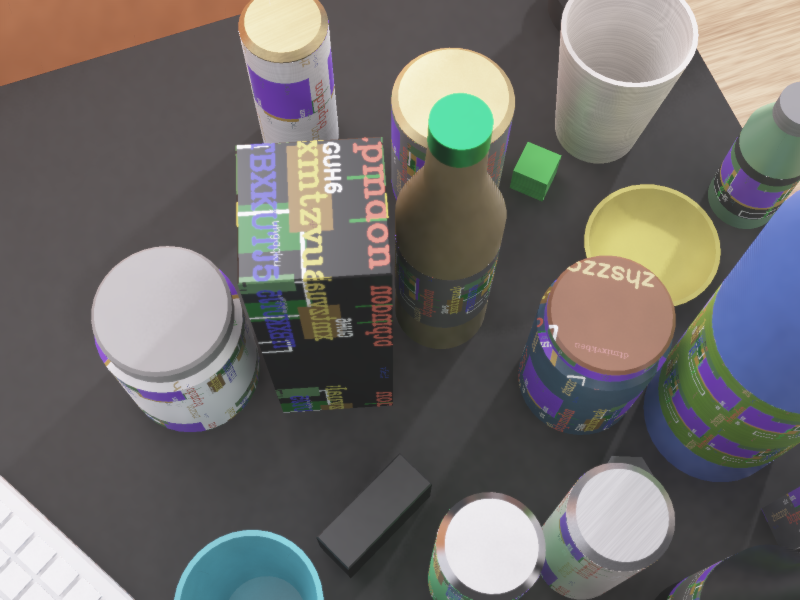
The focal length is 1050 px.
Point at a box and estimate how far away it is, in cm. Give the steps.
Location: (318, 269)
Opposite edges: (238, 280), (391, 271)
Span in pixels = √((391 − 238)² + (280 − 271)²) = 153 px
Physical span ≈ 6.8 cm
Distance = focal length × physical span ÷ span in pixels = 1050 × 6.8 ÷ 153 = 46.7 cm
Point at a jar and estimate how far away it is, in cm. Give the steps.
Location: (595, 344)
Opposite edges: (540, 304), (647, 384)
Span in pixels = √((647 − 540)² + (384 − 304)²) = 134 px
Physical span ≈ 7.2 cm
Distance = focal length × physical span ÷ span in pixels = 1050 × 7.2 ÷ 134 = 56.4 cm
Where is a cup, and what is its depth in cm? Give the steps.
Location: (622, 54)
Opposite edges: (558, 76), (674, 84)
Span in pixels = √((674 − 558)² + (84 − 76)²) = 116 px
Physical span ≈ 7.4 cm
Distance = focal length × physical span ÷ span in pixels = 1050 × 7.4 ÷ 116 = 67.0 cm
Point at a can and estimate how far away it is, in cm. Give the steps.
Location: (290, 69)
Opposite edges: (248, 74), (332, 66)
Span in pixels = √((332 − 248)² + (74 − 66)²) = 84 px
Physical span ≈ 5.1 cm
Distance = focal length × physical span ÷ span in pixels = 1050 × 5.1 ÷ 84 = 63.8 cm
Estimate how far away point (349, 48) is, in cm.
76.7
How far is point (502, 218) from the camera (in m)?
0.557
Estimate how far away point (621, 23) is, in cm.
68.7
